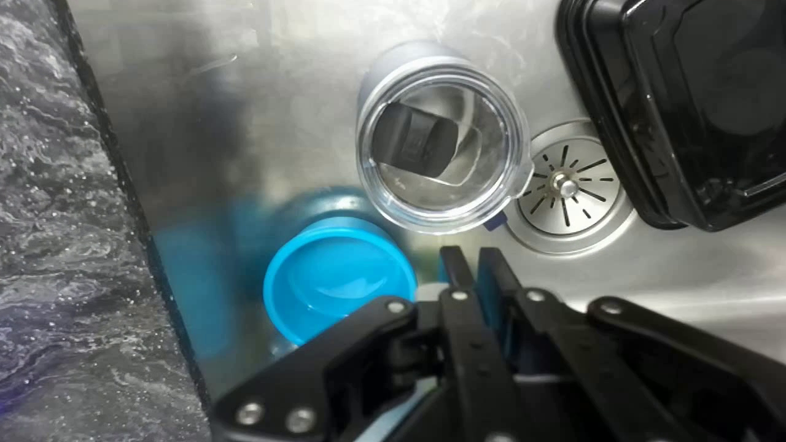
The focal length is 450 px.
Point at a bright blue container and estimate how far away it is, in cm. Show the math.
Pixel: (338, 276)
Edge pixels: (263, 301), (397, 248)
Size in the image = sqrt((397 - 263)**2 + (301 - 248)**2) = 144 px
Real size ~ 11.5 cm
Depth = focal length * real size / size in the image = 450 * 11.5 / 144 = 35.9 cm
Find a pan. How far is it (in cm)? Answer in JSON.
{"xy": [724, 104], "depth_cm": 28.7}
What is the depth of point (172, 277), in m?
0.242
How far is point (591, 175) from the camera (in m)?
0.366
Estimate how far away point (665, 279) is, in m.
0.404
